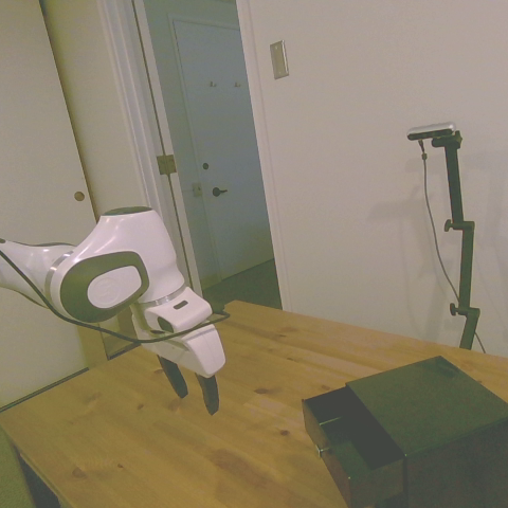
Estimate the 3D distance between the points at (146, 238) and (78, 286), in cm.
10.8
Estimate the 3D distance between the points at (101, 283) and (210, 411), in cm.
28.4
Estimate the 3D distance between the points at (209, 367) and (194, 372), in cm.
6.1
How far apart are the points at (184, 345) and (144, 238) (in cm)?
16.9
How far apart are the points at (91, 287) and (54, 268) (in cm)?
6.4
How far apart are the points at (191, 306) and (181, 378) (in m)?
0.196
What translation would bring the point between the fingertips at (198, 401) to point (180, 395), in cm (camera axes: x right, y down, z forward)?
-3.6, -0.4, 1.9
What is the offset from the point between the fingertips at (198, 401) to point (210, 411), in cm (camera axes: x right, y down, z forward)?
2.9, 0.1, -4.0
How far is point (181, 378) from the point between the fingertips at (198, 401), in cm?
5.2
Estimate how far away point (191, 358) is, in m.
0.611
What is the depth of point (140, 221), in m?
0.565
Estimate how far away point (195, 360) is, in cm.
60.4
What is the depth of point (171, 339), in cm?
63.5
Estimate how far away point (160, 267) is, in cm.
58.7
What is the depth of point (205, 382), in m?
0.643
